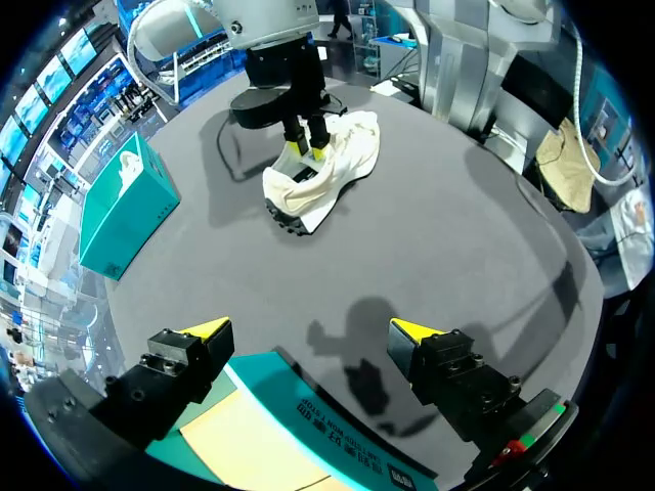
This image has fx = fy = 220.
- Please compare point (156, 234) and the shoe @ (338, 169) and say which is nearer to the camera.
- The shoe @ (338, 169) sits closer.
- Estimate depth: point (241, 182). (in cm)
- Roughly 42.6 centimeters.
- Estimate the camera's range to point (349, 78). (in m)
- The camera is 1.878 meters from point (349, 78).
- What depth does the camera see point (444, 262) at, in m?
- Close to 0.298 meters.
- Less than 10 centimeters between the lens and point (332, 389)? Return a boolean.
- false
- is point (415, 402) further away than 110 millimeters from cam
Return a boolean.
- true
